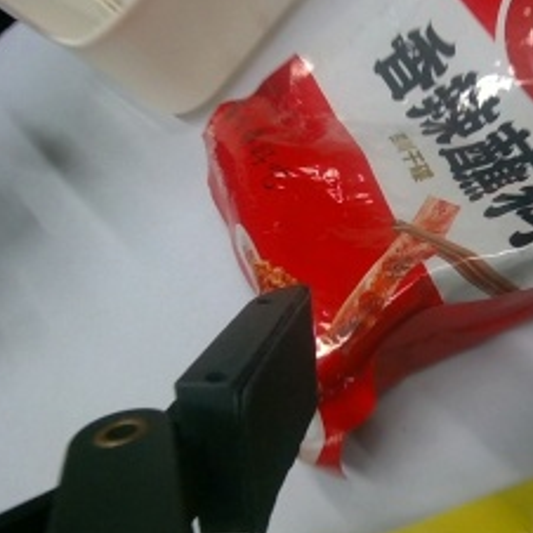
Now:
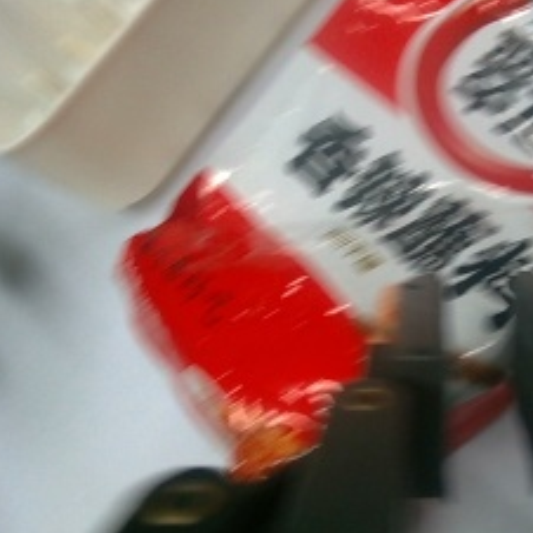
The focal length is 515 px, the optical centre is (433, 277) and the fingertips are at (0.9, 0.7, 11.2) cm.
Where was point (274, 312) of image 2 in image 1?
[326, 194]
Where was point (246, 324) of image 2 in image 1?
[297, 198]
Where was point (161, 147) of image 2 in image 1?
[221, 53]
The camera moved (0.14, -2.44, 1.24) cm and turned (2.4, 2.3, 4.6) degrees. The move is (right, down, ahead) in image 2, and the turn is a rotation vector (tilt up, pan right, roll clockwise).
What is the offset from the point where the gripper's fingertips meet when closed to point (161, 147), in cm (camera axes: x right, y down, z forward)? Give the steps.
In image 1: (221, 53)
Lens distortion: small
Corrected for the turn = (221, 53) rotated by (-2.4, -2.3, -4.6) degrees = (184, 93)
Parallax in y = 93 - 147 = -54 px
Pixels from centre = 93 - 277 = -184 px
Depth = (focal length * move down - pixels from centre * move ahead) / parallax = (515 * (-2.44) - (-184) * 1.24) / (-54) = (-1256.6 - (-228.16)) / (-54) = -1028.44 / (-54) = 19.0 cm
Right of the camera = (x - centre x) * depth / focal length = (161 - 433) * 19.0 / 515 = -10.0 cm
Down from the camera = (y - centre y) * depth / focal length = (147 - 277) * 19.0 / 515 = -4.8 cm
From the fingertips = (right, down, depth) - fingertips = (-10.0, -4.8, 19.0) - (0.9, 0.7, 11.2) = (-10.9, -5.5, 7.8) cm
Between the fingers? no
